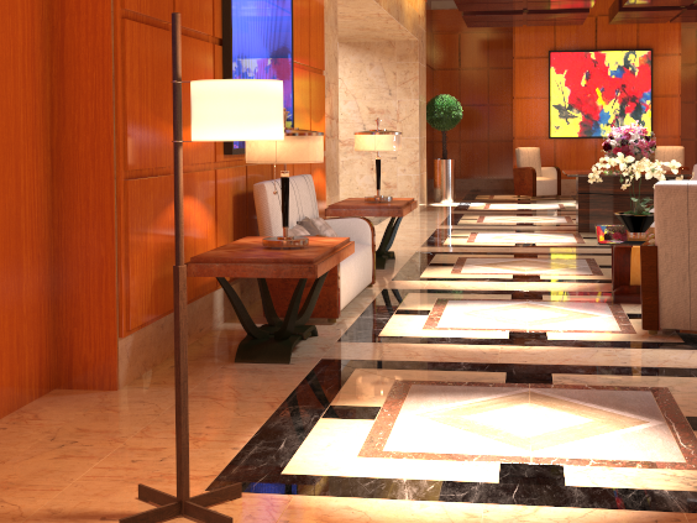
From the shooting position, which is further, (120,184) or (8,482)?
(120,184)

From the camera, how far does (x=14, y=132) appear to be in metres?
5.00

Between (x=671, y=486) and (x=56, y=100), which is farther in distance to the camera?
(x=56, y=100)

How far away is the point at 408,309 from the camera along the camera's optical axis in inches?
311

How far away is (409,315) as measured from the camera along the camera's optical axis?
762cm

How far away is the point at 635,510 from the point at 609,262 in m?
7.07

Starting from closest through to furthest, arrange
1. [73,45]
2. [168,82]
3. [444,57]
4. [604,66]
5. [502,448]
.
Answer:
[502,448] < [73,45] < [168,82] < [604,66] < [444,57]

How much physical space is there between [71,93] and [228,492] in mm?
2411

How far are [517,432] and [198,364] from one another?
2094 millimetres

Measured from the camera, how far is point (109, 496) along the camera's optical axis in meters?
3.90

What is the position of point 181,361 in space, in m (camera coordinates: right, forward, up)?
(-0.55, 3.63, -0.33)

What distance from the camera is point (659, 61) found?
69.4ft

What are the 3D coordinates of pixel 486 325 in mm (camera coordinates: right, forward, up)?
(900, 7213, -416)

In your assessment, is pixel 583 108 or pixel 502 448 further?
pixel 583 108

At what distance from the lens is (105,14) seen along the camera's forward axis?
5270 millimetres

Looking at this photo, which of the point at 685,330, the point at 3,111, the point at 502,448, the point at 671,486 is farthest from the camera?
the point at 685,330

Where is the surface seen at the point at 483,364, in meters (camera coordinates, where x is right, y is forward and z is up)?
(0.74, 6.03, -0.56)

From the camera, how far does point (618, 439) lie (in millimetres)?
4558

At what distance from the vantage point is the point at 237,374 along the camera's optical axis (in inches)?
230

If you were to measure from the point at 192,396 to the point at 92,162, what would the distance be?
4.08ft

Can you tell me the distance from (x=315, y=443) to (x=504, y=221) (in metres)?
11.2

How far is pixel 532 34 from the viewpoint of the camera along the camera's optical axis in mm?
21481

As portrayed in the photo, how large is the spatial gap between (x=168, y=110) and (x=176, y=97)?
2.55 metres
